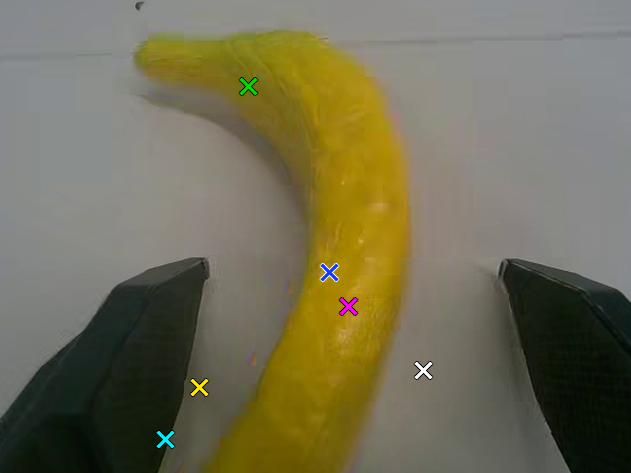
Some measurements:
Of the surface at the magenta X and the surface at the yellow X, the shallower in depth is the surface at the magenta X.
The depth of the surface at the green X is eleven centimetres.
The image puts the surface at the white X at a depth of nine centimetres.
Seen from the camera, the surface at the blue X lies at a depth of seven centimetres.
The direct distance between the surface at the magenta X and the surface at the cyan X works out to four centimetres.
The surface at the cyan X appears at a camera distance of eight centimetres.
